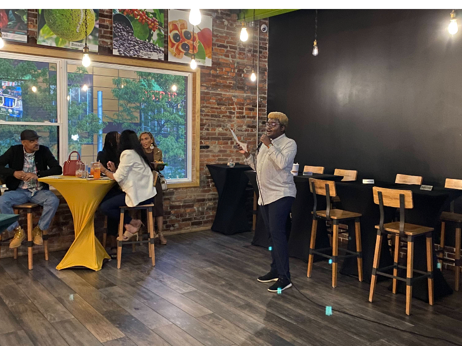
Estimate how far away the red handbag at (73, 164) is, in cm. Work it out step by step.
Opposite edges: (73, 150), (73, 176)
True span: about 27.9 cm
Span in the image = 176 - 150 = 26 px
Focal length: about 470 px
Depth = focal length * true span / span in the image = 470 * 27.9 / 26 = 504.3 cm
